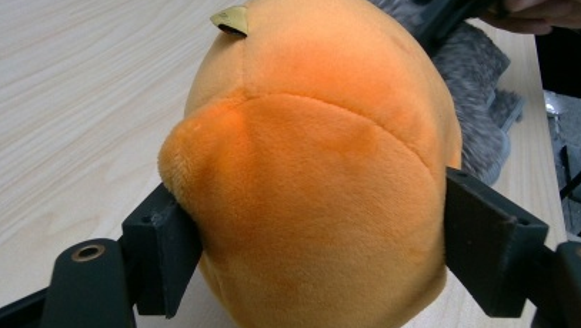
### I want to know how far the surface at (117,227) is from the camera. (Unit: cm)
15.7

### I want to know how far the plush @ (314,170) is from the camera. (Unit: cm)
6.3

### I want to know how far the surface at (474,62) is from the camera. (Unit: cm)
18.1

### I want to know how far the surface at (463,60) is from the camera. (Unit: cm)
17.9

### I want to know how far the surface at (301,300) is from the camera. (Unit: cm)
7.0

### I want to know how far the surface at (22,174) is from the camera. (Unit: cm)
17.1

